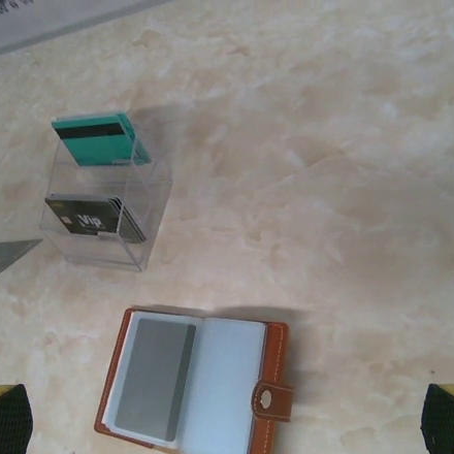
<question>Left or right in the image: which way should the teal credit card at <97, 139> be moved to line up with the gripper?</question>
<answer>right</answer>
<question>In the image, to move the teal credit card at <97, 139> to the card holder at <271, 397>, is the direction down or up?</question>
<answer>down</answer>
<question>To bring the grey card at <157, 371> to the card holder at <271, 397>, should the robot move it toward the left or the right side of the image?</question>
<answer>right</answer>
